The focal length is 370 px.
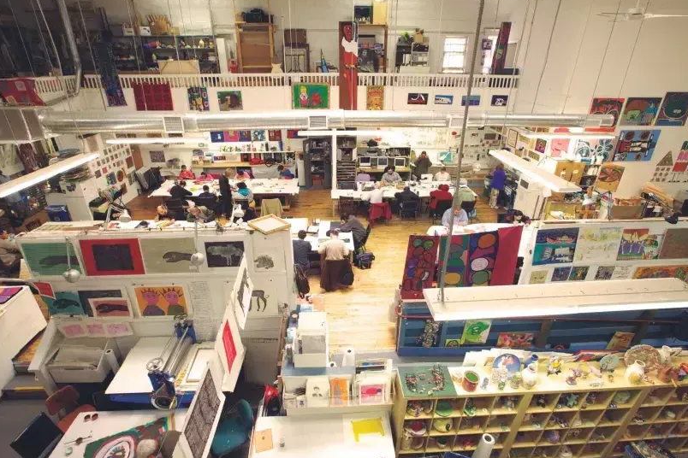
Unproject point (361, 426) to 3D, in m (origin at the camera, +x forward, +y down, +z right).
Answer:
(3.98, 2.15, 0.19)

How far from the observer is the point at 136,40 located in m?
11.5

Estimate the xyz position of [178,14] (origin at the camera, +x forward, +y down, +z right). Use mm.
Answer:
(11702, -6716, -5179)

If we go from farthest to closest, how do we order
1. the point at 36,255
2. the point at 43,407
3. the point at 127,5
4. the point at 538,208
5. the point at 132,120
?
the point at 127,5, the point at 538,208, the point at 132,120, the point at 43,407, the point at 36,255

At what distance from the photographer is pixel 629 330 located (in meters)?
5.72

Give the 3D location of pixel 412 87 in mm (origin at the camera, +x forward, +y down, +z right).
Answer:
(10823, -4083, 1960)

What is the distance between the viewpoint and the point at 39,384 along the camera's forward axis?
5226 millimetres

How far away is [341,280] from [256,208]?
464cm

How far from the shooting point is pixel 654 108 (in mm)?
8891

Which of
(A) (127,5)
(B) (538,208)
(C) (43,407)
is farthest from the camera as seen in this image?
(A) (127,5)

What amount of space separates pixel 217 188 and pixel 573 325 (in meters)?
9.11

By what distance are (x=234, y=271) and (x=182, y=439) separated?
6.98ft

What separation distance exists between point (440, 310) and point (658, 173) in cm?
982

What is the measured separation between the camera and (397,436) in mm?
3969

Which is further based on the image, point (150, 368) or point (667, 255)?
point (667, 255)

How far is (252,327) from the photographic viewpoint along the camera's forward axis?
5057 mm

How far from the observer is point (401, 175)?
12.5 metres

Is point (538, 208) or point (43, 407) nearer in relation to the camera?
point (43, 407)

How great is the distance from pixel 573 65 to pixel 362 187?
6.01 meters

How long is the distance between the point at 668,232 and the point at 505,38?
28.8ft

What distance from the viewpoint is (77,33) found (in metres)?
11.0

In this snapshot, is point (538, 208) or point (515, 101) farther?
point (515, 101)

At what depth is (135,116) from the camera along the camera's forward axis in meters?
6.64
